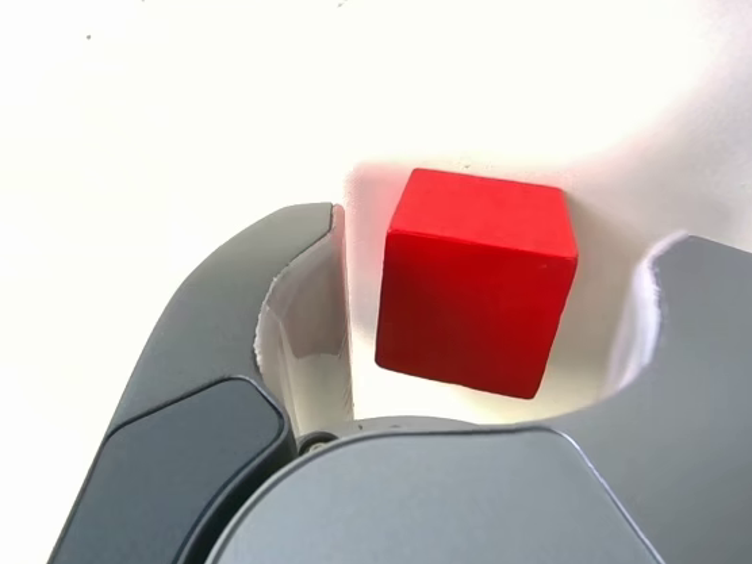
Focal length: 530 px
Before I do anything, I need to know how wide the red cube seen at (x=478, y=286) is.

~1.5 inches

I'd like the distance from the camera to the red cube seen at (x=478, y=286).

~4.5 inches

